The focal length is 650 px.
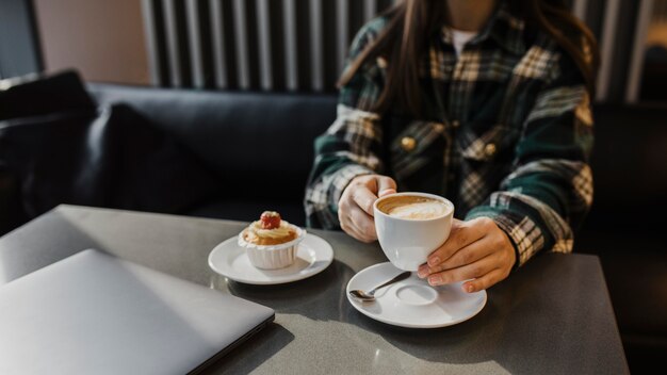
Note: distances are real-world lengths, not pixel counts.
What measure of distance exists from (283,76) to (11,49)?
101 cm

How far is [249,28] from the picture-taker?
89.7 inches

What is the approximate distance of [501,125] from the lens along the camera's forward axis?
1.31 meters

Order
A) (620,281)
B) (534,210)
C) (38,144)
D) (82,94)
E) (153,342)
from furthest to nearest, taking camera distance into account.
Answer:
(82,94)
(38,144)
(620,281)
(534,210)
(153,342)

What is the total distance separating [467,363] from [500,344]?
0.06 metres

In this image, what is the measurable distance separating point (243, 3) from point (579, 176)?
1441 mm

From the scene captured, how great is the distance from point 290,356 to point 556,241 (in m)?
0.50

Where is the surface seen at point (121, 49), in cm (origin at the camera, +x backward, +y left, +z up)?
(-248, 80, 52)

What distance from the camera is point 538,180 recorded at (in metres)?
1.11

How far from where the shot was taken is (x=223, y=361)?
2.27 ft

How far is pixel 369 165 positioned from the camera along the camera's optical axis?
1.27 m

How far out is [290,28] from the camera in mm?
2199

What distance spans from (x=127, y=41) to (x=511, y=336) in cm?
212

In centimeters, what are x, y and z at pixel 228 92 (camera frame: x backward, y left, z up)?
(-208, 33, 30)

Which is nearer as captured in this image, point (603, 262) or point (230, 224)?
point (230, 224)

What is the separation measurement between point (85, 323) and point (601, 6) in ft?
5.98

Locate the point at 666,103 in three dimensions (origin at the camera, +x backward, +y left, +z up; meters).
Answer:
(-1.81, -0.92, 0.23)

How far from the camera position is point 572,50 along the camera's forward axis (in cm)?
124

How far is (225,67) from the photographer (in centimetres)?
233

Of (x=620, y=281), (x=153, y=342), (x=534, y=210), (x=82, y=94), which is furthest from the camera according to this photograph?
(x=82, y=94)

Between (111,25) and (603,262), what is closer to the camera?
(603,262)

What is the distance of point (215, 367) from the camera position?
27.0 inches

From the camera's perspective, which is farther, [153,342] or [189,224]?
[189,224]
